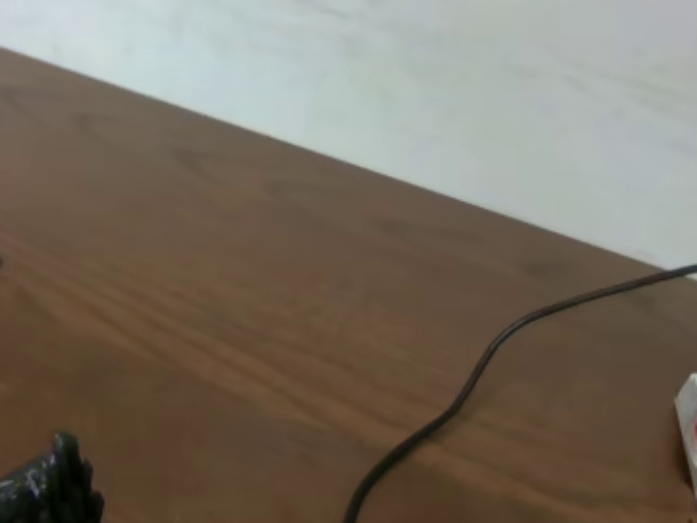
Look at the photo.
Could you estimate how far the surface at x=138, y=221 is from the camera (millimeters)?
470 millimeters.

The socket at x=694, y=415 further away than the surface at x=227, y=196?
No.

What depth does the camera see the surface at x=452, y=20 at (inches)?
21.7 inches.

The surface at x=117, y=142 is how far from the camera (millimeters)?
575 millimeters.

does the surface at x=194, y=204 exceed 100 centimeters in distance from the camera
No.

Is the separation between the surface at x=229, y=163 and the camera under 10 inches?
No.

